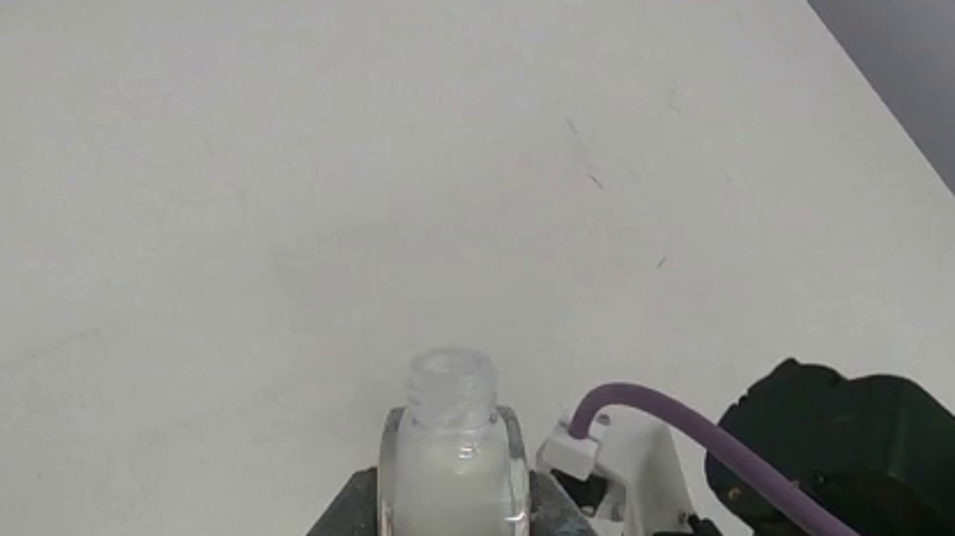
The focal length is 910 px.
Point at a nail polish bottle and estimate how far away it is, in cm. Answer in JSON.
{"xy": [454, 463], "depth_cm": 11.1}
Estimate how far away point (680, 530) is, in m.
0.388
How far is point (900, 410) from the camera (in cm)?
26.7
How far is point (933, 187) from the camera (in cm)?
68.6
